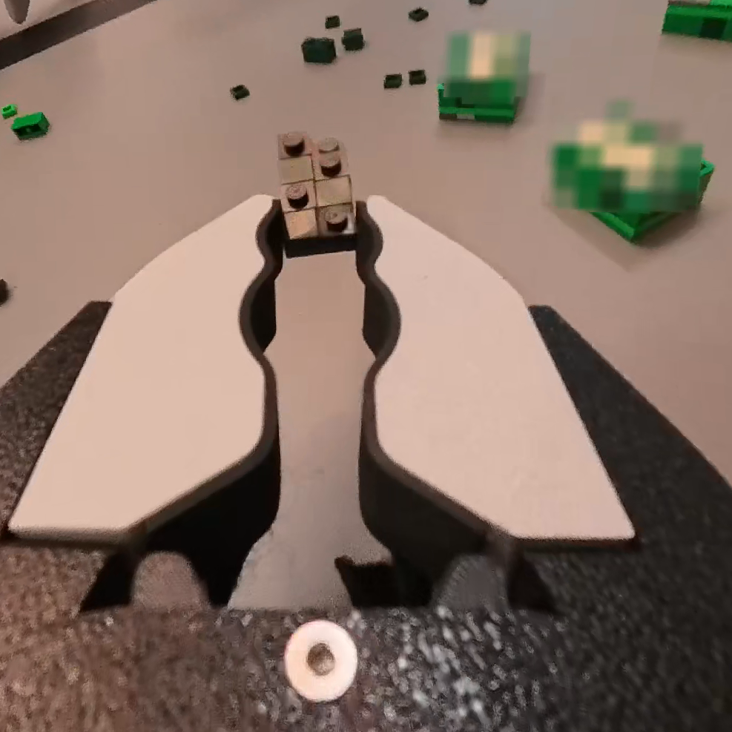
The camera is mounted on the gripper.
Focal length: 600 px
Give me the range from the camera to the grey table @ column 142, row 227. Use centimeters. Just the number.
24.1
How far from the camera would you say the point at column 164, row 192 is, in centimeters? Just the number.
25.0
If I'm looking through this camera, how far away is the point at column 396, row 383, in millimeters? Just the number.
83
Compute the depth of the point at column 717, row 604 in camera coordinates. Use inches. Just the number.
2.6
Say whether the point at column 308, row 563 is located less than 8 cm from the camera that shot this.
no
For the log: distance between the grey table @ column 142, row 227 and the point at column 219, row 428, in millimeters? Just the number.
194
